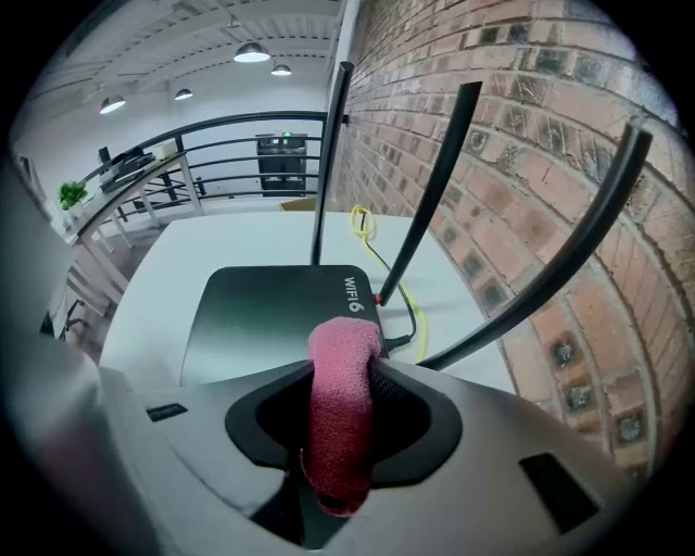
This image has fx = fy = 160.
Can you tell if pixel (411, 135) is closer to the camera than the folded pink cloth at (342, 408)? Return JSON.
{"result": false}
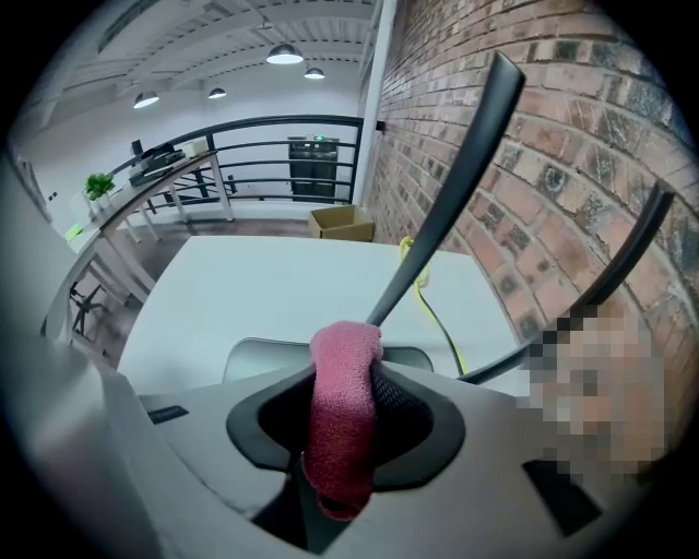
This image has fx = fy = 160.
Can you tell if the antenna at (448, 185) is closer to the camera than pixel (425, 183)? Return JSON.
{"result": true}
